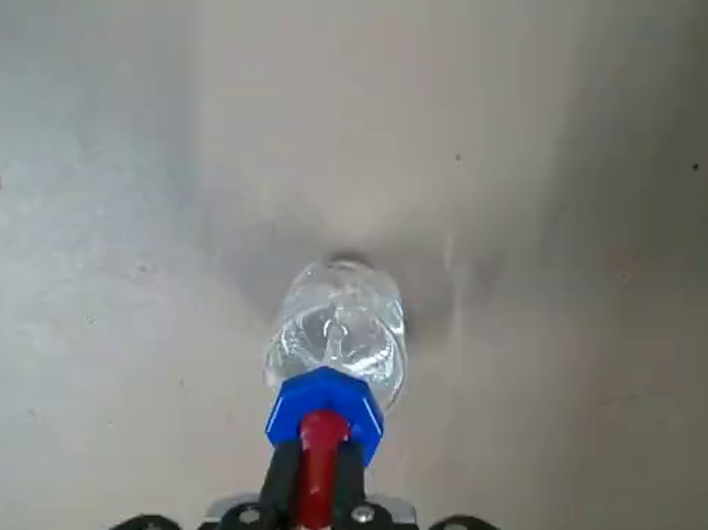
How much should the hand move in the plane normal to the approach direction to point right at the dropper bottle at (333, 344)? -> right: 0.001 metres, up: 0.024 metres
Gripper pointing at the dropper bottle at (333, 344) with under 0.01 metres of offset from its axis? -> no
